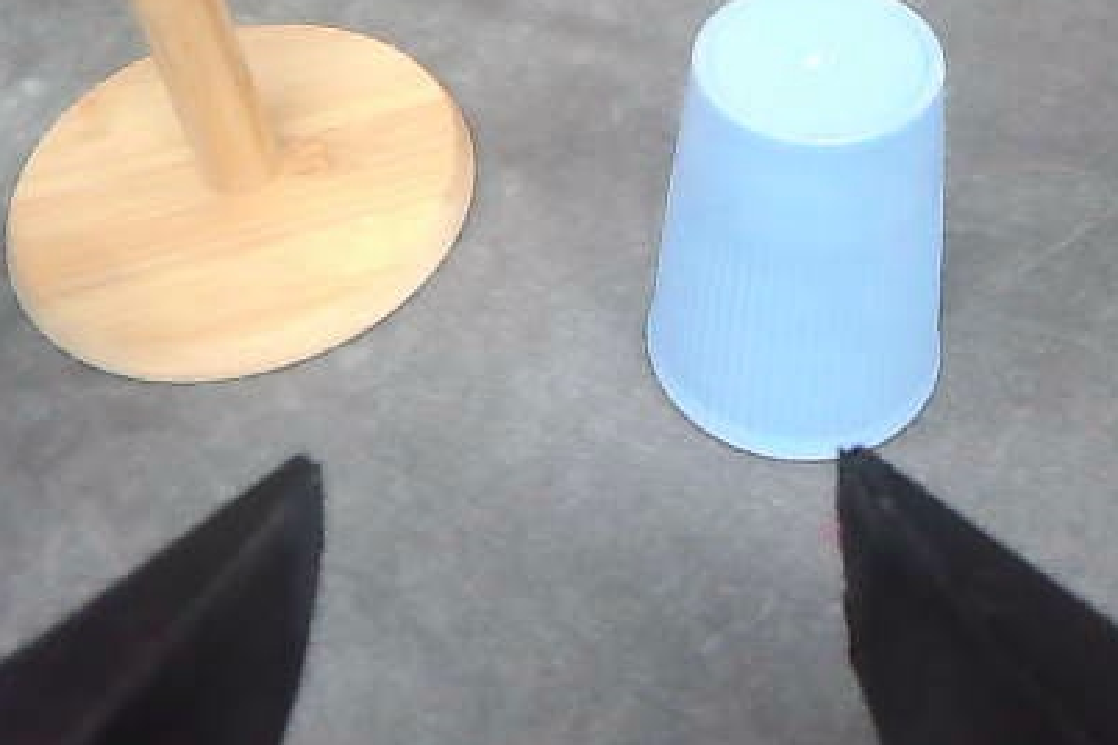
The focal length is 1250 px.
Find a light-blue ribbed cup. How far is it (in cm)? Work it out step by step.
Position in the image: (794, 307)
Edges: (665, 215), (941, 223)
Apparent span = √((941 − 665)² + (223 − 215)²) = 276 px
Actual span ≈ 6.7 cm
Distance from the camera = focal length × actual span / apparent span = 1250 × 6.7 / 276 = 30.3 cm
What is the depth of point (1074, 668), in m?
0.083
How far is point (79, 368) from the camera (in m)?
0.374
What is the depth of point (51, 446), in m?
0.357
